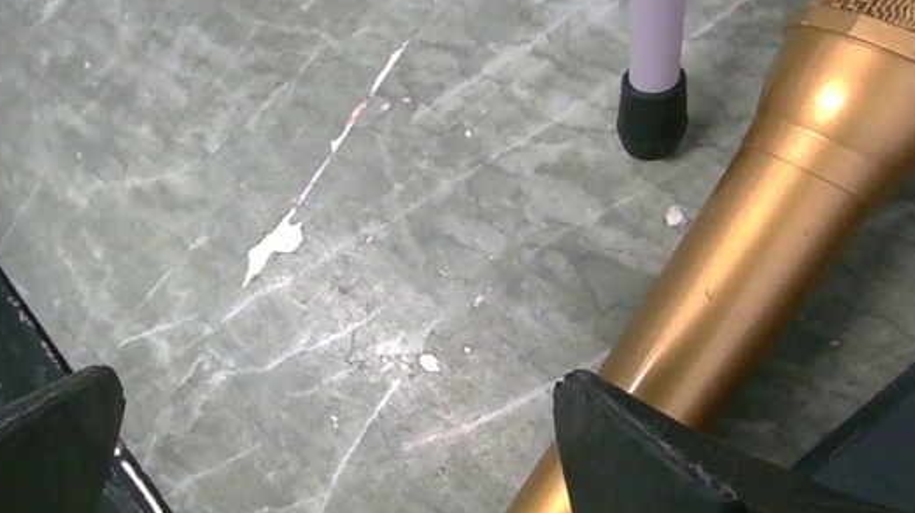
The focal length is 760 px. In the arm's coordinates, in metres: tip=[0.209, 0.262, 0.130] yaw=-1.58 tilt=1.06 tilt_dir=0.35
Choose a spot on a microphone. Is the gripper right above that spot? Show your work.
Microphone: at (907, 34)
Spot straight below the gripper: (544, 371)
Offset right in the image ≈ 0.099 m
Offset up in the image ≈ 0.075 m
Image right, in the arm's axes = (cos(yaw), sin(yaw)) = (cos(-1.58), sin(-1.58)) = (-0.009, -1.000)
Image up, in the arm's axes = (-sin(yaw), cos(yaw)) = (1.000, -0.009)
Move = offset right × image right + offset up × image up = 0.099 × (-0.009, -1.000) + 0.075 × (1.000, -0.009) = (0.074, -0.100) m
Goal = tip + move = (0.209, 0.262) + (0.074, -0.100) = (0.283, 0.162) m
Distance to move = √(0.074² + (-0.100)²) = 0.124 m
Lined up (within 0.02 m)? 0.124 ≥ 0.02, so no
